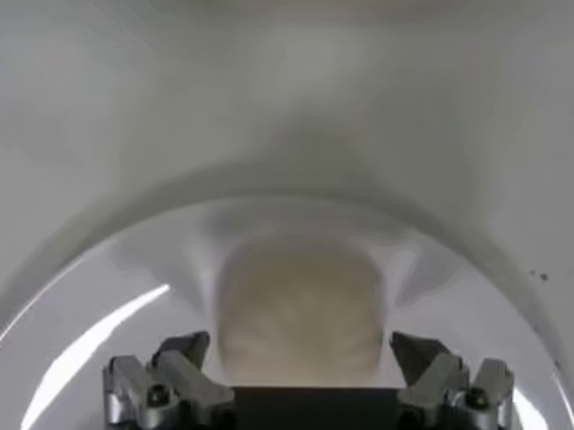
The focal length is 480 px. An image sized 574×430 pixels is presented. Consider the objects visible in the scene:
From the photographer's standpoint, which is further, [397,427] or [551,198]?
[551,198]

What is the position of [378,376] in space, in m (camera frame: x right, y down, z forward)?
(0.050, 0.088, 0.261)

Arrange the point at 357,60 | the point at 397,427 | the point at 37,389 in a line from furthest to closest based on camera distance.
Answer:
the point at 357,60 > the point at 37,389 > the point at 397,427

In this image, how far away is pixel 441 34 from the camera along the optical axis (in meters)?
0.264

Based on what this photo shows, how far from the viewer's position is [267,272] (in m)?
0.244

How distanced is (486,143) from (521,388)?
0.427ft

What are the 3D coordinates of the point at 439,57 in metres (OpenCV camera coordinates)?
(0.083, -0.085, 0.264)

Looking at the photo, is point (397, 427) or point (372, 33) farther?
point (372, 33)

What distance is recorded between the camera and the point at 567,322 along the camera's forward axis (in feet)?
0.855

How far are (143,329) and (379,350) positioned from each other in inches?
4.79

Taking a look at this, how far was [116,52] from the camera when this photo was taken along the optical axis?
0.828ft

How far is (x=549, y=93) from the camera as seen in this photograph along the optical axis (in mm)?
266

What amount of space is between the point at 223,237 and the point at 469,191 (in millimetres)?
133

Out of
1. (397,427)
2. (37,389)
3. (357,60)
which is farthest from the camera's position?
(357,60)

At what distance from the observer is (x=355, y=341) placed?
9.85 inches

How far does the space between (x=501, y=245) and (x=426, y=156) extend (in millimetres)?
63

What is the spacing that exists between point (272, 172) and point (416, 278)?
92 millimetres

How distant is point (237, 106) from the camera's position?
0.255 metres

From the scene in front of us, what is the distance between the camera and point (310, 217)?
0.246 metres

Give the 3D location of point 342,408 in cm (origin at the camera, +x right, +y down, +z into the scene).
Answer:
(1.8, 6.2, 15.1)

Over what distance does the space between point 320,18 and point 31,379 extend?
0.237m

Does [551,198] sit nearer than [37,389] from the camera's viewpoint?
No

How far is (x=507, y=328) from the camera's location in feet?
0.806
